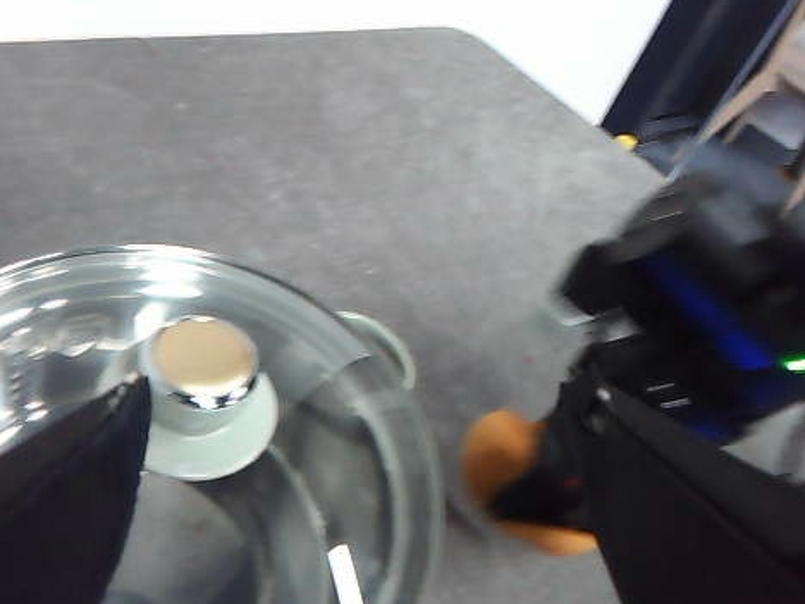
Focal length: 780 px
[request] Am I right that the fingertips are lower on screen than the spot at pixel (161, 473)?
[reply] no
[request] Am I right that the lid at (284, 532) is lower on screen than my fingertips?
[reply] yes
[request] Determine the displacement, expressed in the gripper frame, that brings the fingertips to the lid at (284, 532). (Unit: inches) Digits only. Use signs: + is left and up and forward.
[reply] [1.6, -9.0, 9.1]
